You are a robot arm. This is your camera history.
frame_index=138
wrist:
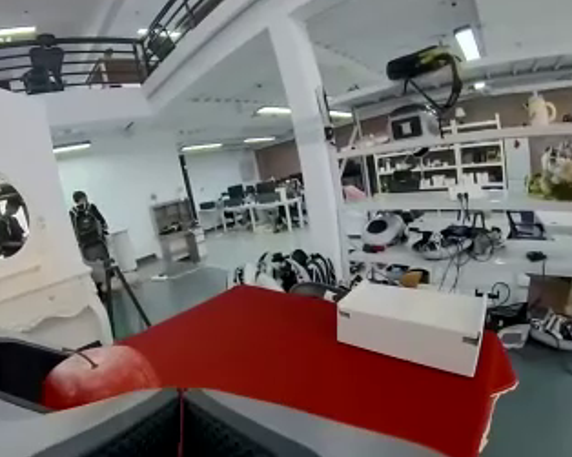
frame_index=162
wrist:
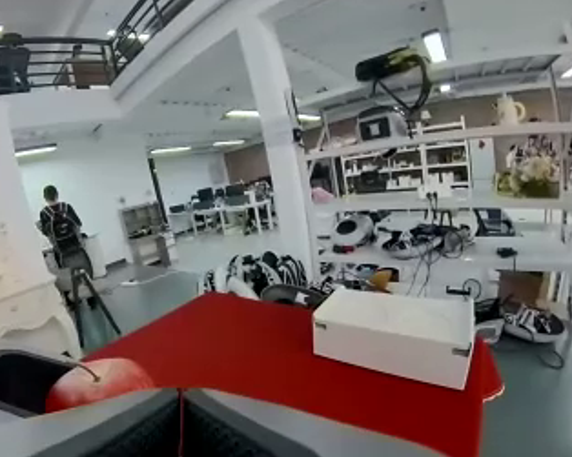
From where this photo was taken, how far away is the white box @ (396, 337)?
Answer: 39 cm
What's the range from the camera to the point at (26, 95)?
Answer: 224 cm
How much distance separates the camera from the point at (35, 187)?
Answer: 317 cm
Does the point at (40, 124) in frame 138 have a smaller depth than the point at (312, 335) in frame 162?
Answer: no
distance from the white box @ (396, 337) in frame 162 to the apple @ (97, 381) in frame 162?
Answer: 39 cm
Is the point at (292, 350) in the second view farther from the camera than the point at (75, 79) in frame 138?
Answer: no
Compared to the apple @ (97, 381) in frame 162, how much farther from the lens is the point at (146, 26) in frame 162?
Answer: 284 cm
